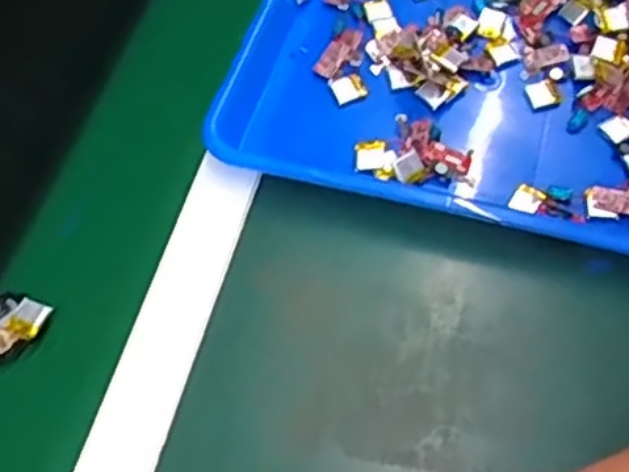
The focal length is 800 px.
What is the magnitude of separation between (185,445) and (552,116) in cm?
30.6

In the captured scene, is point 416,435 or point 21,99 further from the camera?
point 21,99

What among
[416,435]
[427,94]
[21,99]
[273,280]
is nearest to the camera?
[416,435]

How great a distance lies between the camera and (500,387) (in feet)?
1.44

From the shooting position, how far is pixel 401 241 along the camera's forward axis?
0.48 meters

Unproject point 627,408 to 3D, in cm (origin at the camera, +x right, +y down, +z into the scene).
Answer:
(17.4, 9.6, 43.9)

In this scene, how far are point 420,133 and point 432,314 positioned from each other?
0.390 ft

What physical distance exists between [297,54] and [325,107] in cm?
5.4

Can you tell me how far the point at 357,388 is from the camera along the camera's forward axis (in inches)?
17.52

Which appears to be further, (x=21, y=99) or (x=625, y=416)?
(x=21, y=99)

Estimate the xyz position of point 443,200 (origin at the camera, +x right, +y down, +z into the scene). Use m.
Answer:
(0.077, -0.021, 0.468)

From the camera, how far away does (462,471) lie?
0.42 m

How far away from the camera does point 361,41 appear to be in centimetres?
55.7

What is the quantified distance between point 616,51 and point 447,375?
0.25 meters

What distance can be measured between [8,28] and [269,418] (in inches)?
40.48

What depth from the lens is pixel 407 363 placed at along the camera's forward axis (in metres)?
0.45

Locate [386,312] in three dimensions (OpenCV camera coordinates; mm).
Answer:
(43, 44, 466)

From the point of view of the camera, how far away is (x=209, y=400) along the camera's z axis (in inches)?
17.44

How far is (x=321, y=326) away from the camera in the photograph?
463mm

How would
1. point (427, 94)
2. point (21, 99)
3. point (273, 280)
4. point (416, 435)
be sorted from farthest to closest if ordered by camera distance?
point (21, 99), point (427, 94), point (273, 280), point (416, 435)

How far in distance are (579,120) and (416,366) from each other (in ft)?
0.66

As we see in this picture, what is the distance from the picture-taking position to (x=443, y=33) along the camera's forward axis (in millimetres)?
546
